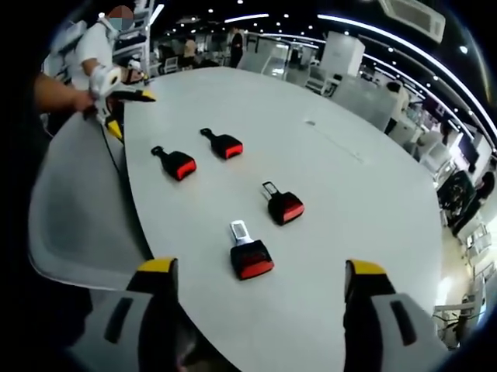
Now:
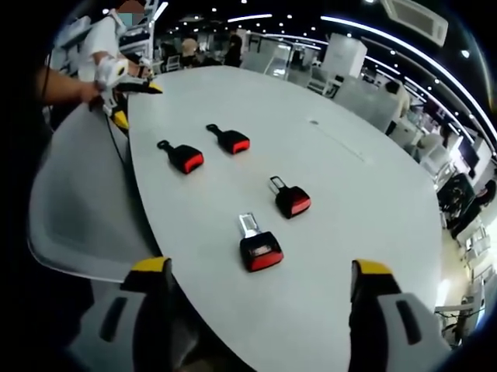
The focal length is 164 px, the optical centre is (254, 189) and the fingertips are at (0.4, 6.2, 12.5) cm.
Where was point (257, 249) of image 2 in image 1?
[247, 257]
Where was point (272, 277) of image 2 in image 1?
[263, 285]
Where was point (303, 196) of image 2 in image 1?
[296, 202]
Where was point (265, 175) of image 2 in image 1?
[258, 180]
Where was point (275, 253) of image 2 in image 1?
[265, 262]
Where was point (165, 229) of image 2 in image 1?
[158, 236]
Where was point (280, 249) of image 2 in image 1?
[270, 259]
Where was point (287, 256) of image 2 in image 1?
[278, 264]
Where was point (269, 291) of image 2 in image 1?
[261, 298]
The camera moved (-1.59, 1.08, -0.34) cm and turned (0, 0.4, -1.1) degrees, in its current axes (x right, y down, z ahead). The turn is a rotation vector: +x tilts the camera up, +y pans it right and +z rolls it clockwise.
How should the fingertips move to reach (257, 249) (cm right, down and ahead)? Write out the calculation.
Same point in image 1: (247, 257)
Lens distortion: too large to triangulate
Estimated depth ≈ 20.3 cm
Right of the camera ≈ 0.4 cm
Down from the camera ≈ 7.8 cm
From the fingertips = (right, down, depth) - fingertips = (0.4, 7.8, 20.3) - (0.4, 6.2, 12.5) = (0.0, 1.6, 7.8) cm
Is that point where the fingertips would close? no
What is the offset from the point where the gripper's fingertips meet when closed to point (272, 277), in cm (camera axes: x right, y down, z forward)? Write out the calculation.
Same point in image 1: (263, 285)
Lens distortion: too large to triangulate
Estimated depth ≈ 19.9 cm
Right of the camera ≈ 2.4 cm
Down from the camera ≈ 12.0 cm
From the fingertips = (right, down, depth) - fingertips = (2.4, 12.0, 19.9) - (0.4, 6.2, 12.5) = (2.0, 5.8, 7.4) cm
Is that point where the fingertips would close? no
